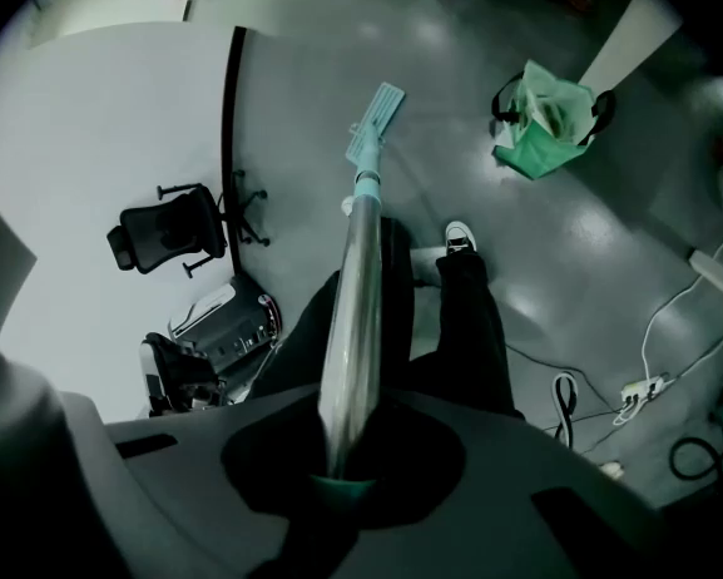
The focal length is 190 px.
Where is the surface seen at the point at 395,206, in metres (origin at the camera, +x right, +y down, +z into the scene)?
(0.134, -0.326, 0.696)

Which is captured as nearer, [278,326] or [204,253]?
[204,253]

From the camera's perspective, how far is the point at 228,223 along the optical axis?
147.6 cm

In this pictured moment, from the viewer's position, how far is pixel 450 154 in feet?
1.656

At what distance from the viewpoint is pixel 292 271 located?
4.321 ft

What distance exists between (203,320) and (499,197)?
7.052 feet

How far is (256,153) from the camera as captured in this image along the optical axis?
3.282ft

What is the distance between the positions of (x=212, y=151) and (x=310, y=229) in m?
1.122

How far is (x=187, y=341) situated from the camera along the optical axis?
4.023 feet

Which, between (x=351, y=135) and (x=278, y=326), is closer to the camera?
(x=351, y=135)

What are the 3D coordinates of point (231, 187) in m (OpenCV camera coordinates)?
(-1.095, -0.866, 1.270)

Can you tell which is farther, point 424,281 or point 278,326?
point 278,326

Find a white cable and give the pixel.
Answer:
(645, 337)

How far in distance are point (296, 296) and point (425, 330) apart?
101.4 cm

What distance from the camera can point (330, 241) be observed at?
3.216 feet

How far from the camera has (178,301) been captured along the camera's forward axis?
137.0 centimetres

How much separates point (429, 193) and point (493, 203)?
0.216 m

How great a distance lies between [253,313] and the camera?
1.612m
